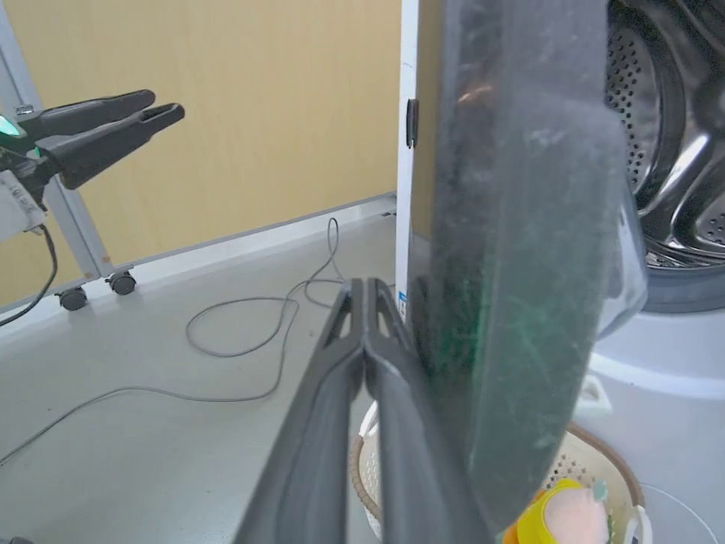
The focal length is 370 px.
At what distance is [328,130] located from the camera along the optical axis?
1.156 meters

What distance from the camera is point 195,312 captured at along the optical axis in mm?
901

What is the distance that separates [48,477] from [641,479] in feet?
2.766

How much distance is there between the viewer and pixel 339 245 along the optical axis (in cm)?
113.7

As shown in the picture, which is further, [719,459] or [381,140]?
[381,140]

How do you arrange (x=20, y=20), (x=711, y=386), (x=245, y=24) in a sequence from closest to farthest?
(x=711, y=386) < (x=20, y=20) < (x=245, y=24)

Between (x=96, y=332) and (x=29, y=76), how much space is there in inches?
21.62

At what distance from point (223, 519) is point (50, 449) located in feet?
1.135

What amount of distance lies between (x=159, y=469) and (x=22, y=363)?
1.552 feet

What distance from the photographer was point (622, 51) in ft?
1.797

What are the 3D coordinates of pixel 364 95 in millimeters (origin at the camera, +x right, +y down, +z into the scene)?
(5, -563, 1174)

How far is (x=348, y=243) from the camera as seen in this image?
45.05 inches

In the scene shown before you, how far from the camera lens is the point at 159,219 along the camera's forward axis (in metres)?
0.978

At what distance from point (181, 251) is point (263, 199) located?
0.925ft

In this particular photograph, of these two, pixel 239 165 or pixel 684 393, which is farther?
pixel 239 165

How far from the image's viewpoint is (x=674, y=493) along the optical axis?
401 mm

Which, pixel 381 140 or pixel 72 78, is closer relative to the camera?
pixel 72 78

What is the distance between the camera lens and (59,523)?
504 mm

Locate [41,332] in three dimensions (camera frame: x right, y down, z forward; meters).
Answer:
(-0.766, 0.143, 0.848)

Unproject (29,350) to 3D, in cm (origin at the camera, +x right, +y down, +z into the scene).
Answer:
(-75.0, 17.8, 79.7)

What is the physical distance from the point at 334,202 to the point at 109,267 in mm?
702

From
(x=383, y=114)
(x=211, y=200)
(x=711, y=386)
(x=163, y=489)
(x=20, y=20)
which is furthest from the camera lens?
(x=383, y=114)

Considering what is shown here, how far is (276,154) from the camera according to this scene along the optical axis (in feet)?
3.579
